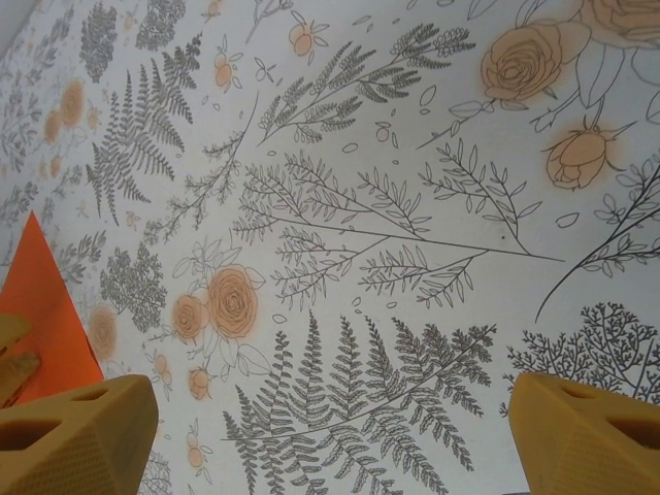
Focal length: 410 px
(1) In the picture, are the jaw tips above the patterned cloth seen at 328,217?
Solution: No.
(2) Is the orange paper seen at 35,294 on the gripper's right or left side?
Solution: Left.
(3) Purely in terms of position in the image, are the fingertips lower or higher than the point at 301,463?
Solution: Higher.
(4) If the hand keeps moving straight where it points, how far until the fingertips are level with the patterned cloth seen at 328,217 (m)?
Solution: 0.106 m.
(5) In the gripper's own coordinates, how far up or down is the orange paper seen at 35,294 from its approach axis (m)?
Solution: Down 0.135 m.
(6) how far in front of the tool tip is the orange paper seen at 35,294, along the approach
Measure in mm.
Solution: 250 mm.
